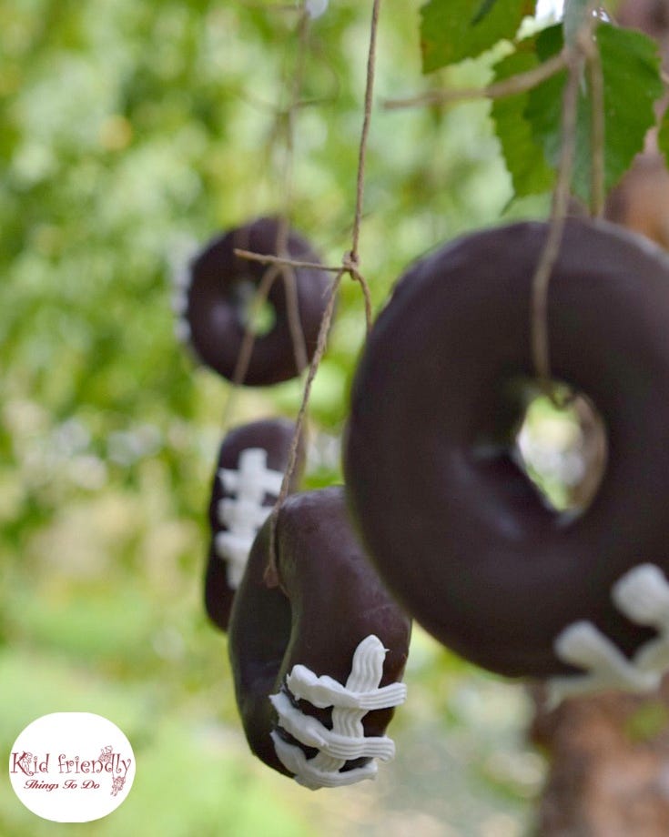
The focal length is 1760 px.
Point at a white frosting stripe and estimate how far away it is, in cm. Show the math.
Location: (342, 720)
Edges: (299, 781), (380, 641)
Apparent span = √((380 - 299)² + (781 - 641)²) = 162 px
True span ≈ 4.3 cm
Distance = focal length × true span / apparent span = 1760 × 4.3 / 162 = 46.7 cm
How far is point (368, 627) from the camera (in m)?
0.473
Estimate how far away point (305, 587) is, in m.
0.478
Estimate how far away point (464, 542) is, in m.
0.386
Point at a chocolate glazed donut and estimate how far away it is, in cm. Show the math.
Location: (316, 648)
Edges: (308, 492), (324, 784)
Apparent span = √((324 - 308)² + (784 - 492)²) = 292 px
True span ≈ 7.9 cm
Distance = focal length × true span / apparent span = 1760 × 7.9 / 292 = 47.6 cm
